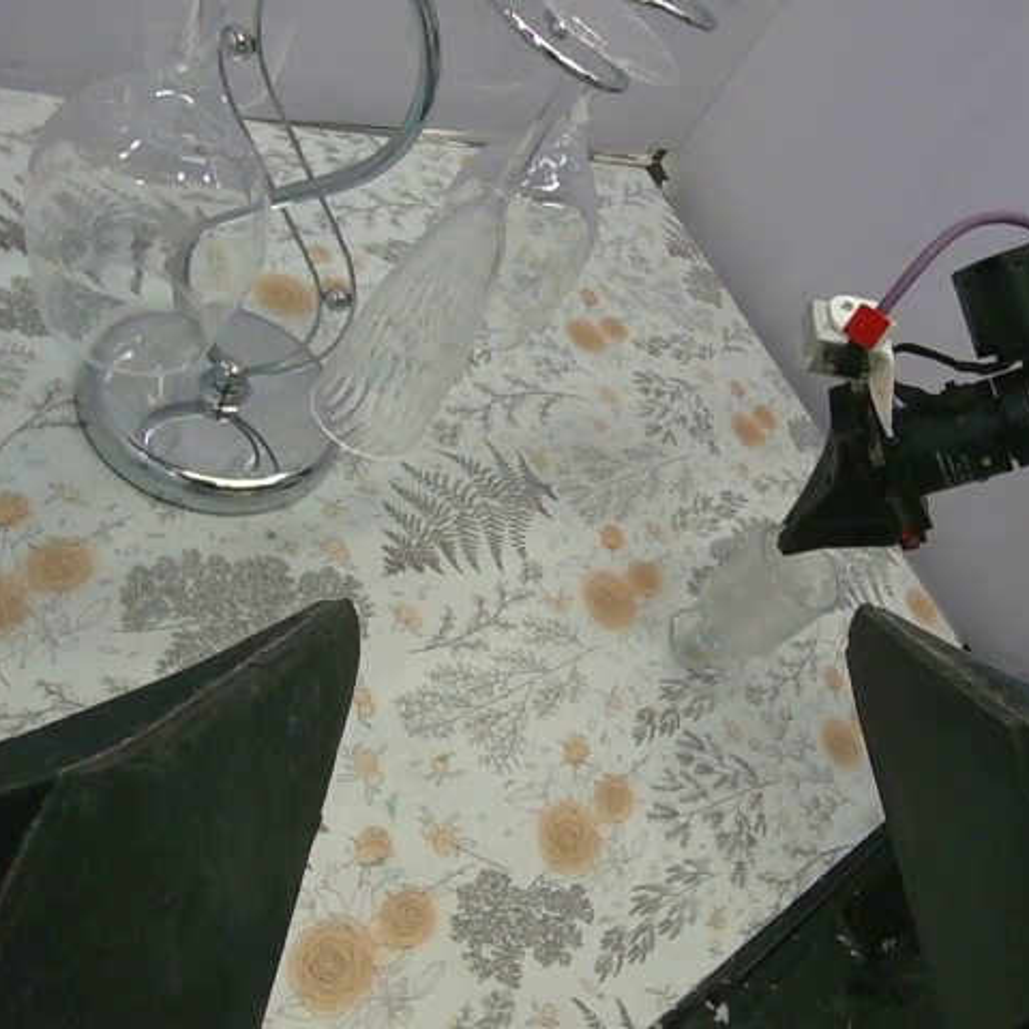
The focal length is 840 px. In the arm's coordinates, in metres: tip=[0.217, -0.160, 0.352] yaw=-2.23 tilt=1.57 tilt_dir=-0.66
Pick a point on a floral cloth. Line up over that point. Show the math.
Floral cloth: at (569, 819)
Going straight down, the gripper lands at: (211, 965)
Offset right in the picture: about 0.174 m
Offset up in the picture: about 0.098 m
Picture right, in the arm's axes = (cos(yaw), sin(yaw)) = (cos(-2.23), sin(-2.23)) = (-0.612, -0.790)
Picture up, in the arm's axes = (-sin(yaw), cos(yaw)) = (0.790, -0.612)
Move = offset right * picture right + offset up * picture up = 0.174 * (-0.612, -0.790) + 0.098 * (0.790, -0.612) = (-0.029, -0.197) m
Goal = tip + move = (0.217, -0.160) + (-0.029, -0.197) = (0.188, -0.357) m
Length of the move = sqrt((-0.029)^2 + (-0.197)^2) = 0.199 m
Already lined up (within 0.02 m)? 0.199 >= 0.02, so no
